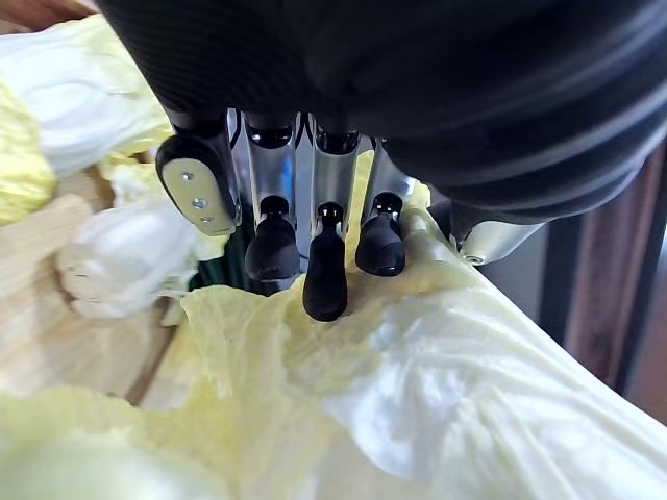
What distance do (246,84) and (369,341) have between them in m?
0.08

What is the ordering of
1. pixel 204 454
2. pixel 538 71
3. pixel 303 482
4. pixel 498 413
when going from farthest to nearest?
pixel 204 454 > pixel 303 482 > pixel 498 413 > pixel 538 71

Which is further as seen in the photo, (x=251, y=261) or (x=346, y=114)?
(x=251, y=261)

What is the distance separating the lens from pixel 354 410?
91mm

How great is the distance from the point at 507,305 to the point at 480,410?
1.45 inches

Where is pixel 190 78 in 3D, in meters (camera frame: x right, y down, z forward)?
(-0.033, -0.039, 0.068)

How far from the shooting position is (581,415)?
0.07m

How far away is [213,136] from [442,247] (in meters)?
0.08

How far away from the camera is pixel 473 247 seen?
4.12 inches

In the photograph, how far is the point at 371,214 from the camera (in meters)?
0.12

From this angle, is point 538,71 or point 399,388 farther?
point 399,388

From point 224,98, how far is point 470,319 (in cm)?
8.7

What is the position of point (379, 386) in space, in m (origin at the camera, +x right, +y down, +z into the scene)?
(0.011, 0.036, 0.089)

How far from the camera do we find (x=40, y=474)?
0.400ft

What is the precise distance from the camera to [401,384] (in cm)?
8.5

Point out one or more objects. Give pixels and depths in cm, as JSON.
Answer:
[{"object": "cabbage", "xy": [447, 386], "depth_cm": 8.0}]

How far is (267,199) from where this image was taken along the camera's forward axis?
0.13 meters

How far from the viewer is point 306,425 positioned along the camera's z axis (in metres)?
0.10
